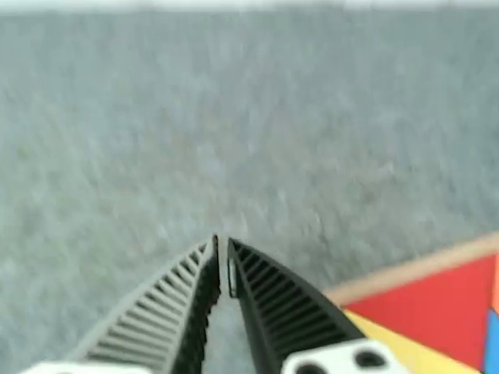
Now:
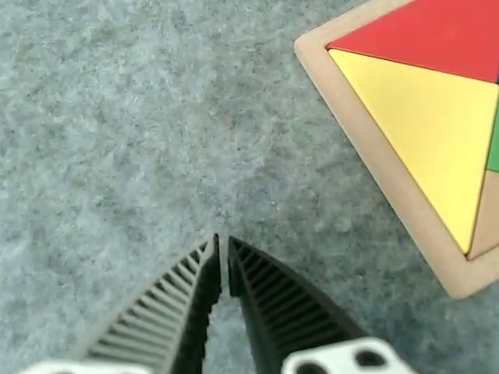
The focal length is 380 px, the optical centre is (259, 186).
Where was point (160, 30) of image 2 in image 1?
hidden
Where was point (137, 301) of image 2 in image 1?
on the gripper
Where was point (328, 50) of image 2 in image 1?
hidden
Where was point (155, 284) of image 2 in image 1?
on the gripper
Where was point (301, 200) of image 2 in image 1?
out of view
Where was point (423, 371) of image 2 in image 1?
out of view
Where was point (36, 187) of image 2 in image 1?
out of view
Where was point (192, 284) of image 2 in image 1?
on the gripper
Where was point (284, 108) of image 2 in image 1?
hidden
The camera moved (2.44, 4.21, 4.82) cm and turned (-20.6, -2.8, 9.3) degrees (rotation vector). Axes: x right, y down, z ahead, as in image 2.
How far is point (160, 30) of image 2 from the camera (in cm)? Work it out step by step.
Match in image 1: hidden, so can't triangulate
Estimated depth: about 17.4 cm
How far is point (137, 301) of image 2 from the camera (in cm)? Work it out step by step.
Match in image 1: it moves with the camera, so can't triangulate
Estimated depth: about 9.2 cm
